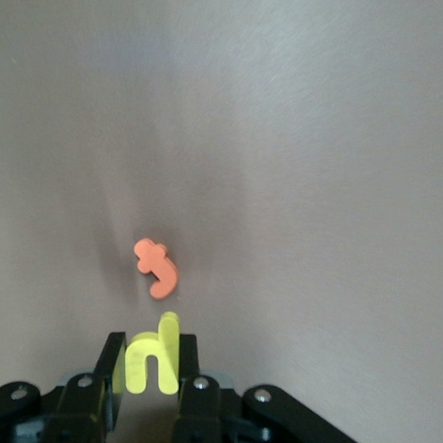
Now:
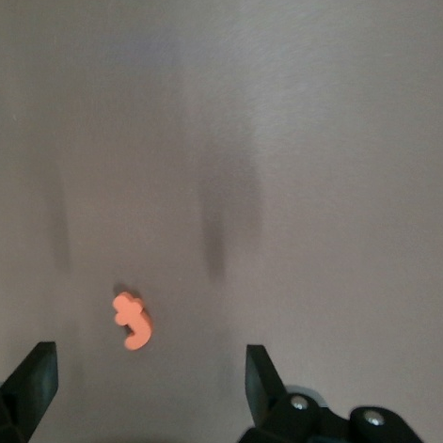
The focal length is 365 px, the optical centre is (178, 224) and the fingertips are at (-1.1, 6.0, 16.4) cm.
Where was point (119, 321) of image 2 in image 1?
[142, 268]
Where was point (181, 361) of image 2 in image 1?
[212, 308]
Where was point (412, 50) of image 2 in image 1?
out of view
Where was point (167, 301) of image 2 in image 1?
[190, 246]
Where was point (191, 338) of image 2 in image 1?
[220, 282]
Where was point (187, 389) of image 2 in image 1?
[220, 338]
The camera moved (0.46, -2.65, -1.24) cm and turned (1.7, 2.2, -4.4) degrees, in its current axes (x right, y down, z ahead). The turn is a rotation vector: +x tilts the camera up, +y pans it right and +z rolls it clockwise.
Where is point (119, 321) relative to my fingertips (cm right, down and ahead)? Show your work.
Same point in image 1: (142, 268)
Lens distortion: small
Corrected for the turn = (142, 268) rotated by (-1.7, -2.2, 4.4) degrees = (124, 276)
Shift in y = 276 - 321 = -45 px
Pixels from centre = 276 - 224 = 52 px
Depth = (focal length · move down - pixels from centre · move ahead) / shift = (365 · (-2.65) - 52 · (-1.24)) / (-45) = (-967.25 - (-64.48)) / (-45) = -902.77 / (-45) = 20.1 cm
Right of the camera = (x - centre x) · depth / focal length = (119 - 178) · 20.1 / 365 = -3.2 cm
Down from the camera = (y - centre y) · depth / focal length = (321 - 224) · 20.1 / 365 = 5.3 cm
Offset = (right, down, depth) - fingertips = (-3.2, 5.3, 20.1) - (-1.1, 6.0, 16.4) = (-2.1, -0.7, 3.7) cm
Is that point where the fingertips would close? no
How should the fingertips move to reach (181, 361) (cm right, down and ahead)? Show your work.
Same point in image 1: (212, 308)
Lens distortion: small
Corrected for the turn = (212, 308) rotated by (-1.7, -2.2, 4.4) degrees = (191, 321)
Shift in y = 321 - 361 = -40 px
Pixels from centre = 321 - 224 = 97 px
Depth = (focal length · move down - pixels from centre · move ahead) / shift = (365 · (-2.65) - 97 · (-1.24)) / (-40) = (-967.25 - (-120.28)) / (-40) = -846.97 / (-40) = 21.2 cm
Right of the camera = (x - centre x) · depth / focal length = (181 - 178) · 21.2 / 365 = 0.2 cm
Down from the camera = (y - centre y) · depth / focal length = (361 - 224) · 21.2 / 365 = 8.0 cm
Offset = (right, down, depth) - fingertips = (0.2, 8.0, 21.2) - (-1.1, 6.0, 16.4) = (1.3, 2.0, 4.8) cm
Is that point where the fingertips would close? no
